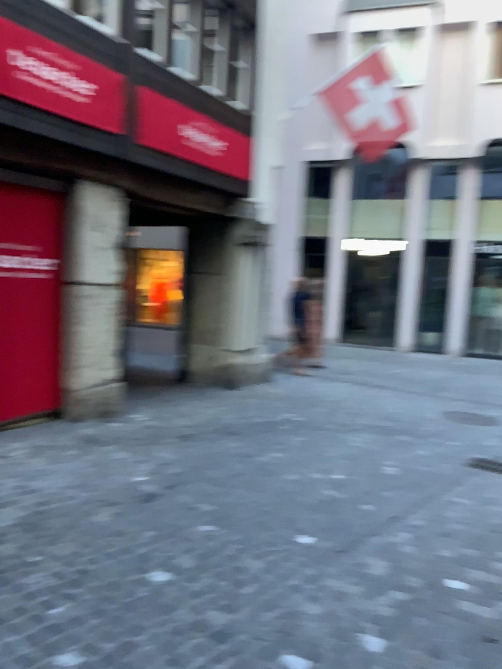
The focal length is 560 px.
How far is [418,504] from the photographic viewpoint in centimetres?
400

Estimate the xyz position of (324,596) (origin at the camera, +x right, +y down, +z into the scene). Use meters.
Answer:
(0.35, 1.25, 2.61)

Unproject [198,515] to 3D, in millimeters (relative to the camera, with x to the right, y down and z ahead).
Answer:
(-312, 1142, 3414)

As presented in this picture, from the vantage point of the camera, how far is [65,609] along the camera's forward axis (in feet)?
7.58

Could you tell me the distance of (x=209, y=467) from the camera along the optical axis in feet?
14.3

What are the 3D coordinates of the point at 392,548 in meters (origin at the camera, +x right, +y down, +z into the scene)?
(0.81, 1.26, 3.20)

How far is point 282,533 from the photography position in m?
3.28

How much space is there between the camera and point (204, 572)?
8.91 feet

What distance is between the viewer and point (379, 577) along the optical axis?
9.32ft

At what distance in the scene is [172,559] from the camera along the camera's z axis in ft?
9.23

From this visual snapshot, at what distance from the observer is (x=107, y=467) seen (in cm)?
411

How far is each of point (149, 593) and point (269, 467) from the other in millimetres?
2124

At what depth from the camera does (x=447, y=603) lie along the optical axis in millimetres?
2627

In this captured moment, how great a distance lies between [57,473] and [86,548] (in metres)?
1.19
